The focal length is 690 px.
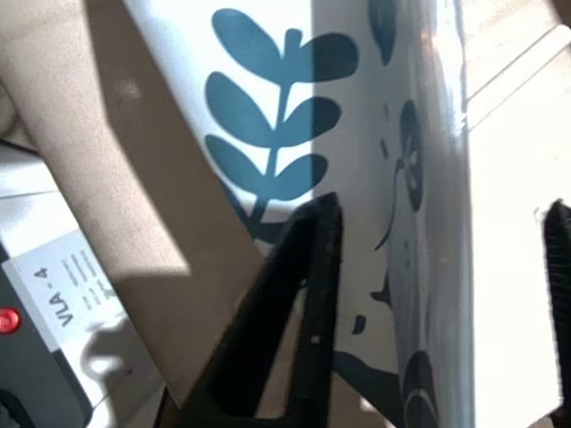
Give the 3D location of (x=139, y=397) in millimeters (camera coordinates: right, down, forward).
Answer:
(-147, 190, 734)

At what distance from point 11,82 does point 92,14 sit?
0.04 metres

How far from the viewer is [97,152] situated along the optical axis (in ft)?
0.84

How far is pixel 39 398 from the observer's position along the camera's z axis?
0.72 metres

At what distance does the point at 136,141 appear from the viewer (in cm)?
25.5

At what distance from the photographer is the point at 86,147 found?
0.26 m

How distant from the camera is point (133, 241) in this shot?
0.26 meters

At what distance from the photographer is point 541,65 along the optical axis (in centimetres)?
27.6

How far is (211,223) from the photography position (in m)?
0.25

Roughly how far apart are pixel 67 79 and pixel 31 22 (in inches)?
0.90

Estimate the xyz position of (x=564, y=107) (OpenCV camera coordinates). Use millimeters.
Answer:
(118, -46, 280)

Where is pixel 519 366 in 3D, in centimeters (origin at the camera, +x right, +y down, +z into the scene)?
(9.4, 6.1, 26.4)

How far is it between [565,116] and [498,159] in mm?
37

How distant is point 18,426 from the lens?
28.64 inches

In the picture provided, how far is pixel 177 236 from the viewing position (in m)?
0.25
